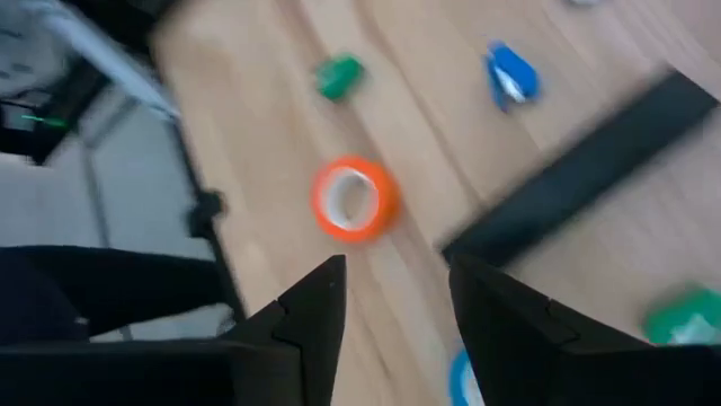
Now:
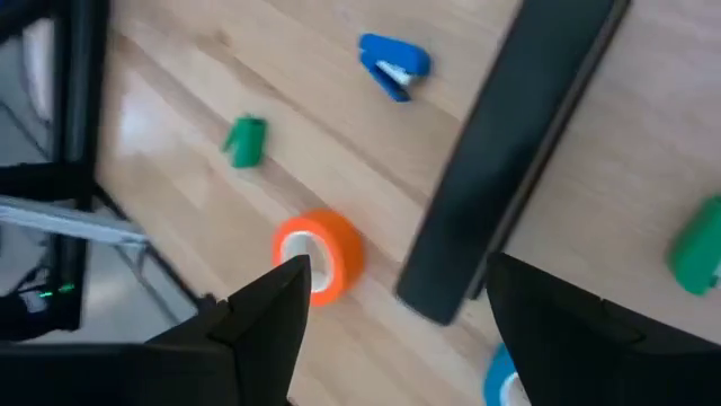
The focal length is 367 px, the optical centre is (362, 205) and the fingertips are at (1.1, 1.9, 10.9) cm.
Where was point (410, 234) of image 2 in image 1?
[448, 223]
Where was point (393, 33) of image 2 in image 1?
[519, 55]
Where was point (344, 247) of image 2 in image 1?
[387, 203]
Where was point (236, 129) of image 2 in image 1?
[335, 63]
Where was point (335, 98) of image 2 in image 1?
[440, 81]
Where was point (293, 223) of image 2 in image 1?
[353, 163]
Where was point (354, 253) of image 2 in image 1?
[391, 212]
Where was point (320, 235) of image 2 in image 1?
[373, 183]
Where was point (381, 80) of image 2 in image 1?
[492, 84]
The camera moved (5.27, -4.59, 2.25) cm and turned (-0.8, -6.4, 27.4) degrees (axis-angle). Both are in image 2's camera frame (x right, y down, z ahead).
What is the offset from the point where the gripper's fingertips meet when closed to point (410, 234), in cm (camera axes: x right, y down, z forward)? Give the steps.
Match in image 1: (448, 223)
Lens distortion: small
With the camera's turn undone = (448, 223) rotated by (0.8, 6.4, -27.4) degrees = (488, 166)
Shift in x = 488 - 410 = 78 px
Pixels from centre = 488 - 362 = 126 px
Depth = (focal length * move right - pixels from centre * move ahead) / shift = (367 * 5.27 - 126 * 2.25) / 78 = (1934.09 - 283.5) / 78 = 1650.59 / 78 = 21.2 cm
Right of the camera = (x - centre x) * depth / focal length = (410 - 362) * 21.2 / 367 = 2.8 cm
Down from the camera = (y - centre y) * depth / focal length = (234 - 205) * 21.2 / 367 = 1.7 cm
From the fingertips = (right, down, depth) - fingertips = (2.8, 1.7, 21.2) - (1.1, 1.9, 10.9) = (1.7, -0.2, 10.3) cm
Would the fingertips close on that exact spot? no
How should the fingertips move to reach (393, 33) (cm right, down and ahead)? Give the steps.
Match in image 1: (519, 55)
Lens distortion: small
With the camera's turn undone = (519, 55) rotated by (0.8, 6.4, -27.4) degrees = (475, -26)
Shift in x = 475 - 393 = 82 px
Pixels from centre = 475 - 362 = 113 px
Depth = (focal length * move right - pixels from centre * move ahead) / shift = (367 * 5.27 - 113 * 2.25) / 82 = (1934.09 - 254.25) / 82 = 1679.84 / 82 = 20.5 cm
Right of the camera = (x - centre x) * depth / focal length = (393 - 362) * 20.5 / 367 = 1.7 cm
Down from the camera = (y - centre y) * depth / focal length = (33 - 205) * 20.5 / 367 = -9.6 cm
From the fingertips = (right, down, depth) - fingertips = (1.7, -9.6, 20.5) - (1.1, 1.9, 10.9) = (0.6, -11.5, 9.6) cm
Would the fingertips close on that exact spot? no
